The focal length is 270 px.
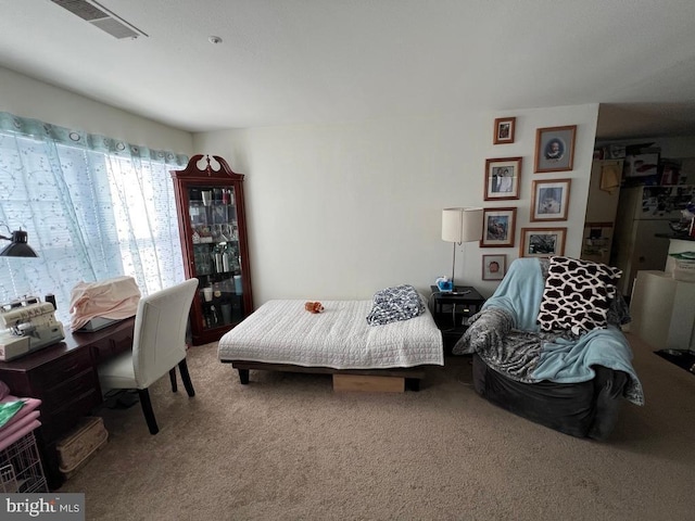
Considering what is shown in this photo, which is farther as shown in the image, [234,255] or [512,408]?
[234,255]

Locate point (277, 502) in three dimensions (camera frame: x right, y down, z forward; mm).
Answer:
(-353, 1216, 1358)

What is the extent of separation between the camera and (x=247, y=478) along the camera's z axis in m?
1.49

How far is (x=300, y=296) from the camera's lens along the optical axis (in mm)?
3305

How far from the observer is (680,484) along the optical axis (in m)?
1.38

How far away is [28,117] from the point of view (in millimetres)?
1768

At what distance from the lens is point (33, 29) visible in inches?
52.2

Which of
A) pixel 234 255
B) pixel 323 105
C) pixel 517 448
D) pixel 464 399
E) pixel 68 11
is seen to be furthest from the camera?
pixel 234 255

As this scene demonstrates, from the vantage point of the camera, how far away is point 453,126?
269 cm

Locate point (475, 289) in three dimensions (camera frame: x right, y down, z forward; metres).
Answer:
(1.35, 0.31, 2.86)

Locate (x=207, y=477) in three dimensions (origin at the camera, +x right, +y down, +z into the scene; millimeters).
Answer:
(-774, 1202, 1497)

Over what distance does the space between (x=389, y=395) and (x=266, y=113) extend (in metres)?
2.72

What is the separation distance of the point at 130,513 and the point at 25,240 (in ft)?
5.03

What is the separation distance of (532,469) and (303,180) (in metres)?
2.97

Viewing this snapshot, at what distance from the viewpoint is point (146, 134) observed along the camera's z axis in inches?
103

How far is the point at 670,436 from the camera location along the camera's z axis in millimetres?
1656

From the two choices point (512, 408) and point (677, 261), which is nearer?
point (512, 408)

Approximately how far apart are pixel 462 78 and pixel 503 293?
1.77m

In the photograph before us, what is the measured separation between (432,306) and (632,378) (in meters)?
1.59

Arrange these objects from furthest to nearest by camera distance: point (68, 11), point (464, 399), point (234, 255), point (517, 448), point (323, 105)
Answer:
1. point (234, 255)
2. point (323, 105)
3. point (464, 399)
4. point (517, 448)
5. point (68, 11)

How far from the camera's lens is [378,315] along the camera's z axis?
2475 mm

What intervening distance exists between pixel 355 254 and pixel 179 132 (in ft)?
7.84
